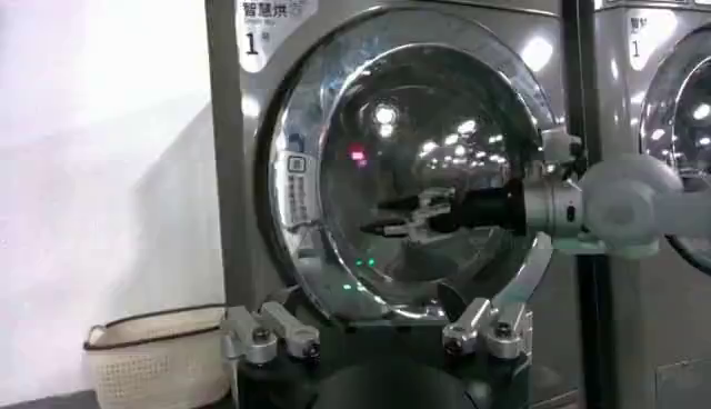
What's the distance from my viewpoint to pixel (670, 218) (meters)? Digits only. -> 0.347
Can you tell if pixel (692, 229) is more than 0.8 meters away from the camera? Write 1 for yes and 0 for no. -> 0
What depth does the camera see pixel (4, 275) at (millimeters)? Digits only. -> 1093
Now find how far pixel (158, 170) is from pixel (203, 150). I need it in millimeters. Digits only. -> 164
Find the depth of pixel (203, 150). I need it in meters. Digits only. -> 1.303
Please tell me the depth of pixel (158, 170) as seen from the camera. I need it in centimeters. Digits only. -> 125.1
